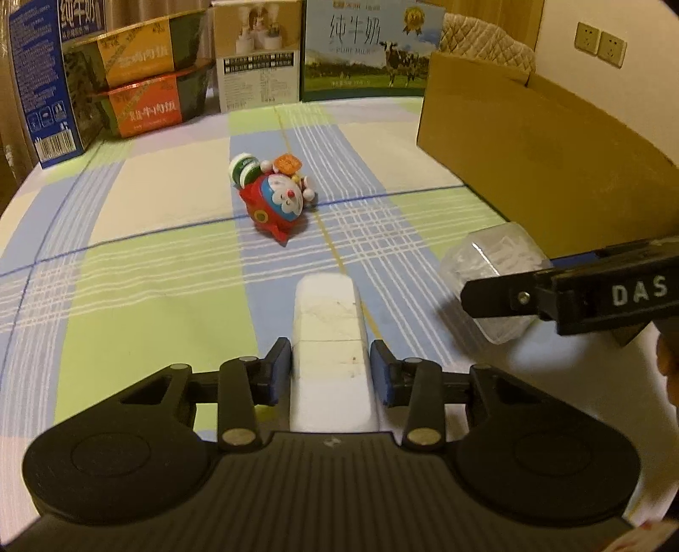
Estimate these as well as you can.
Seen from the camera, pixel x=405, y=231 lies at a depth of 25.4cm.
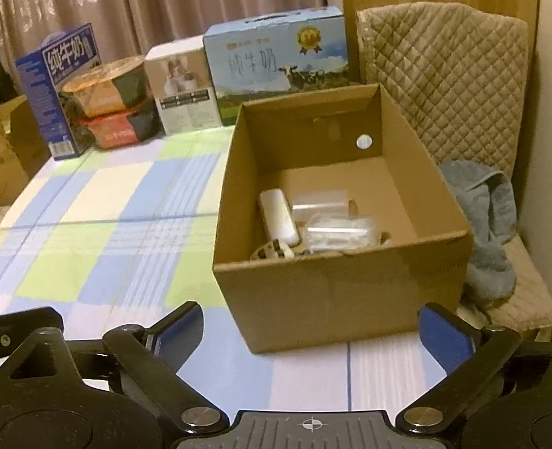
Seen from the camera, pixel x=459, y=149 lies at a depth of 82.9cm.
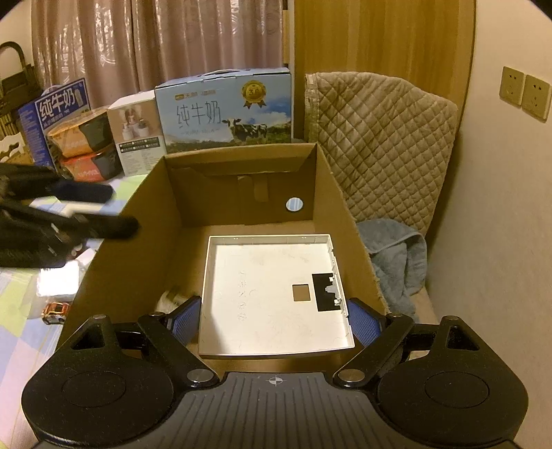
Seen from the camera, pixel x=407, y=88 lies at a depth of 47.8cm.
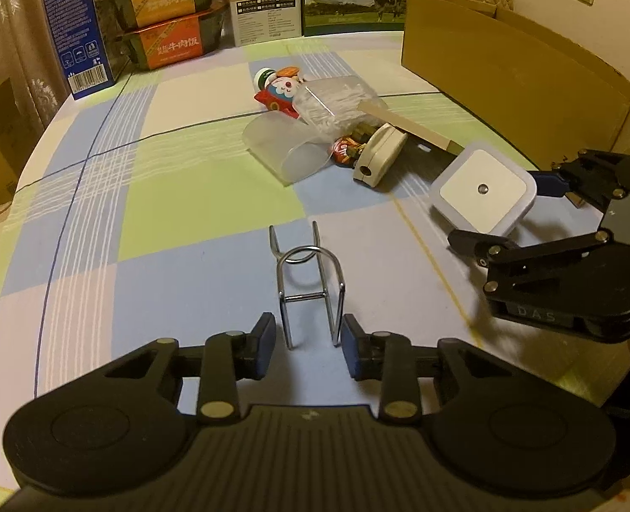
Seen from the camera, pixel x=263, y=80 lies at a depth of 31.6cm.
